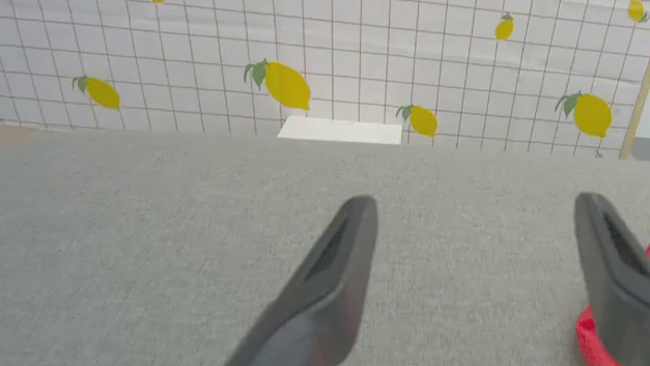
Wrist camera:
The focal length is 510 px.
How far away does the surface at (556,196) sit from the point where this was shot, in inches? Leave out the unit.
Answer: 15.1
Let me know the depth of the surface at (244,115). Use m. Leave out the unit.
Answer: 1.043
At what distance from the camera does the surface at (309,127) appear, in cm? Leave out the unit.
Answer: 99.6
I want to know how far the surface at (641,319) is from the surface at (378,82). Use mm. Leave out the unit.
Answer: 915
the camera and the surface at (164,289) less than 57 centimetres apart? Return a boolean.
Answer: true
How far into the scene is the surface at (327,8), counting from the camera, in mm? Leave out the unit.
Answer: 900
